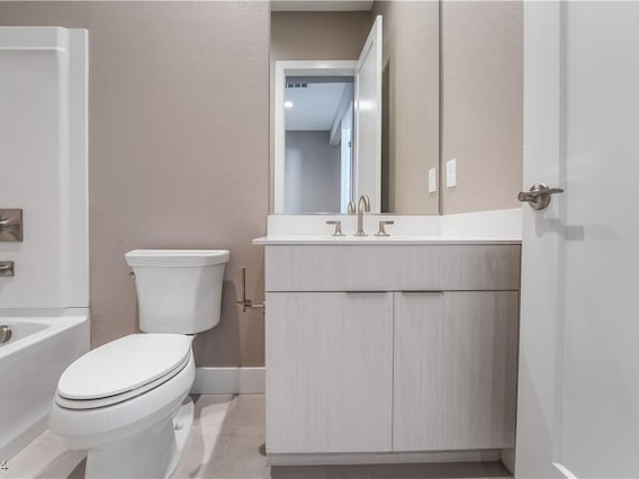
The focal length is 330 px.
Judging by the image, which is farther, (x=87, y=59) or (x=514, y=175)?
(x=87, y=59)

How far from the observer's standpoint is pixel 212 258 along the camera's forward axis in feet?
4.58

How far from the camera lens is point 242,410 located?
4.78 feet

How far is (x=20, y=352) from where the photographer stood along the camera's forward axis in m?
1.15

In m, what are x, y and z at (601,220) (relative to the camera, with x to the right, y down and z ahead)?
(0.54, -0.04, 0.66)

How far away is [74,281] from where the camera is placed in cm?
153

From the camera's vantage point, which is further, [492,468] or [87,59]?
[87,59]

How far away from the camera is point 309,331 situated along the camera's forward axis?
39.6 inches

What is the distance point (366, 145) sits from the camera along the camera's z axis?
1.61 meters

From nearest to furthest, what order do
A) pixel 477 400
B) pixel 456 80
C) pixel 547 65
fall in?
pixel 547 65 < pixel 477 400 < pixel 456 80

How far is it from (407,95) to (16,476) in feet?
7.04

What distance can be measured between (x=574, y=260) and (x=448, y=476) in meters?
0.83

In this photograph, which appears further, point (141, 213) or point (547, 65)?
point (141, 213)

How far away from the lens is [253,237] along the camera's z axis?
1.60 metres

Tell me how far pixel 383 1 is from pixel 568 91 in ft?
4.08

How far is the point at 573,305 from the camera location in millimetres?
721

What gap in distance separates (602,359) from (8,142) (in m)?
2.29

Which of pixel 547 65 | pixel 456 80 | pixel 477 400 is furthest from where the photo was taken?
pixel 456 80

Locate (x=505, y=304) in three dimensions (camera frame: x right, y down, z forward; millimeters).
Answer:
(578, 202, 1050)

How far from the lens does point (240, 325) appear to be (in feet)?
5.31

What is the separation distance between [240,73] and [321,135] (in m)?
0.50

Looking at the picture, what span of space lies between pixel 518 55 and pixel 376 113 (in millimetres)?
634

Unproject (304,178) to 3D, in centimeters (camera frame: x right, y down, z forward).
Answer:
(-8, -30, 157)
